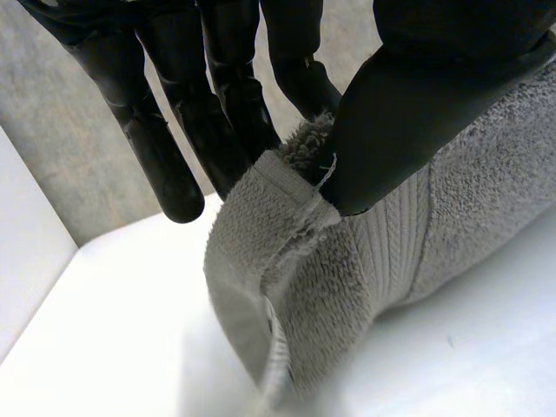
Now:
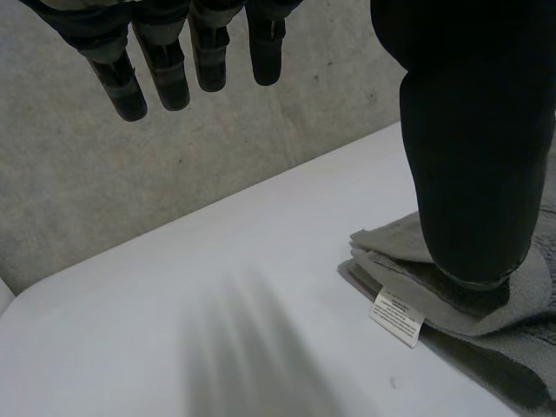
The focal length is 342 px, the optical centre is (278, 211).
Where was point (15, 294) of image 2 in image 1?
[78, 246]
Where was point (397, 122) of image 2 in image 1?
hidden
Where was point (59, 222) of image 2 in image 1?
[118, 183]
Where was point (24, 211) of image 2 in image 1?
[89, 170]
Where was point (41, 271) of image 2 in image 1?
[100, 227]
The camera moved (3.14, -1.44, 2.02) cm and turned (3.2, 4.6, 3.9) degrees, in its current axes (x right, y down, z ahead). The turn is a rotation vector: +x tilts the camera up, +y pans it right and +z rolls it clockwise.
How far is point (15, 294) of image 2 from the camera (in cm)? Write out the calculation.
In image 1: (78, 246)
Lens distortion: small
With the camera's turn undone = (78, 246) rotated by (-3.2, -4.6, -3.9) degrees = (41, 283)
Shift in x = 41 − 15 = 26 px
Pixels from centre = 41 − 278 = -237 px
Depth = (focal length × move right − pixels from centre × move ahead) / shift = (342 × 3.14 − (-237) × 2.02) / 26 = (1073.88 − (-478.74)) / 26 = 1552.62 / 26 = 59.7 cm
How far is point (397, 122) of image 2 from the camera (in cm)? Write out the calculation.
In image 1: hidden, so can't triangulate
Estimated depth ≈ 76.3 cm
